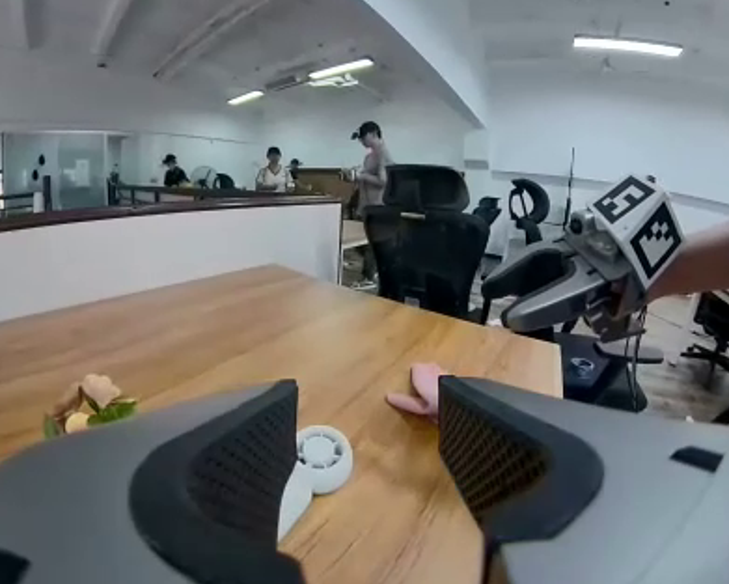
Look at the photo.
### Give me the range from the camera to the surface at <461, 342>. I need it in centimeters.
The camera is 62.8 cm from the surface at <461, 342>.

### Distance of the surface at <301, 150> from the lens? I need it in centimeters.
512.8 cm, roughly.

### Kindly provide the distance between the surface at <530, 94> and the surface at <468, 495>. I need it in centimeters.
Just about 493.3 cm.

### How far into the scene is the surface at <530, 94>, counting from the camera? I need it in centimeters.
Somewhere near 319.7 cm.

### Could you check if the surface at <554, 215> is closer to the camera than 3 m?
no

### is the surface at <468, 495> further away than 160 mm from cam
no

